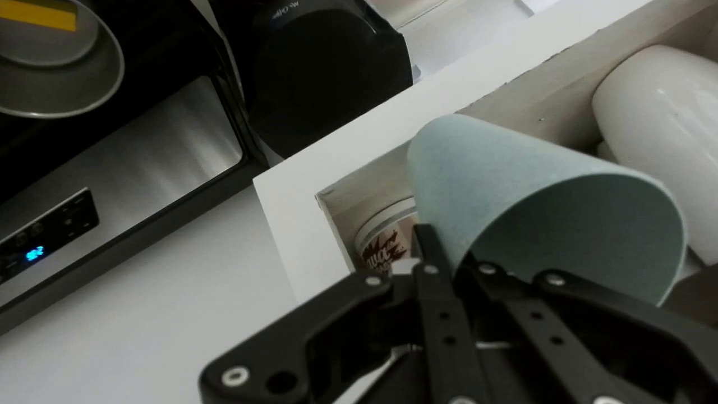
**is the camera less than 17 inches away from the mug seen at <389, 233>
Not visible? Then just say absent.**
Yes.

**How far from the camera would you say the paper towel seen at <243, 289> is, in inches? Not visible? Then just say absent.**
absent

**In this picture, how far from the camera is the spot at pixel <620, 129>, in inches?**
Around 12.2 inches.

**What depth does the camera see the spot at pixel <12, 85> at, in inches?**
Around 21.6 inches.

